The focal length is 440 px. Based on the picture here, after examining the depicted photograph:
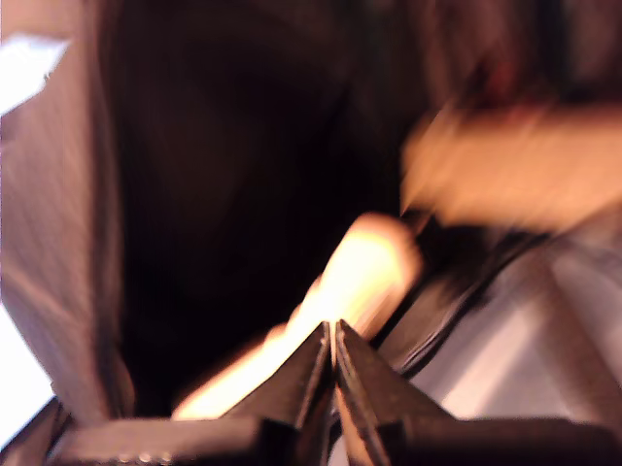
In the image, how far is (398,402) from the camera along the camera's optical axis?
8.5 centimetres

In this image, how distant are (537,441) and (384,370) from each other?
45mm

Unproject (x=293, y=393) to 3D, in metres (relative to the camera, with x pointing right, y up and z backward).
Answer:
(-0.005, -0.031, -0.089)

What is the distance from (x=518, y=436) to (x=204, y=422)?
0.04m

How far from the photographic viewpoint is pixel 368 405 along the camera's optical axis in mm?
84

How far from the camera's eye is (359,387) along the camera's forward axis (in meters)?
0.09

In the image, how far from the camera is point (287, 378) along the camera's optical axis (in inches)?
3.78

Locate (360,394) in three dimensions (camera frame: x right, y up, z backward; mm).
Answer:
(9, -32, -89)

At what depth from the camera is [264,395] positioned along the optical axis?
0.09 meters

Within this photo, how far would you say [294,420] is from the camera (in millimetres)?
79

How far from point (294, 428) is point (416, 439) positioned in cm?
2.9

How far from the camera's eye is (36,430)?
0.56m

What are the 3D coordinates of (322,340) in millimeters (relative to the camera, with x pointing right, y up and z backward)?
(1, -27, -116)

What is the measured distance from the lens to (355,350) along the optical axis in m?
0.11

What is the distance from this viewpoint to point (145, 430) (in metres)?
0.06
